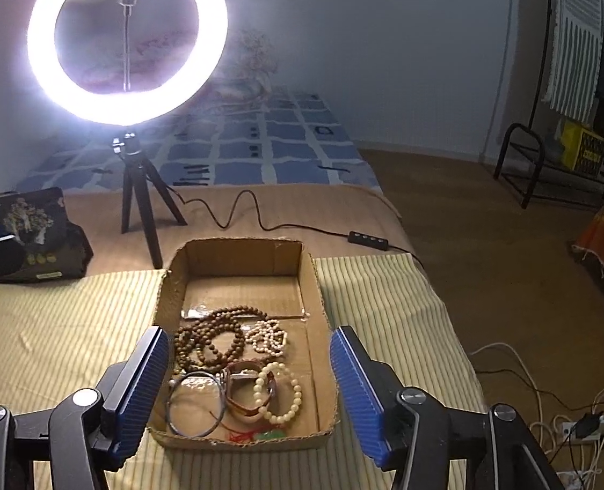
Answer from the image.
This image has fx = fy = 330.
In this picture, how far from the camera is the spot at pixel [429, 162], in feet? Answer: 5.8
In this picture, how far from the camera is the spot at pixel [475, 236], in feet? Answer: 4.0
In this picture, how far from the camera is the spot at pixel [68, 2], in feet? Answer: 0.8
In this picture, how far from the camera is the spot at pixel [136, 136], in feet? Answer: 1.3
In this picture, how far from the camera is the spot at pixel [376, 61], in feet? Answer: 4.9
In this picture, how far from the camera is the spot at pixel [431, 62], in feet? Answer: 5.0
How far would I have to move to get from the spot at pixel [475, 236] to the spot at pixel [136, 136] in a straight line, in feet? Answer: 4.1
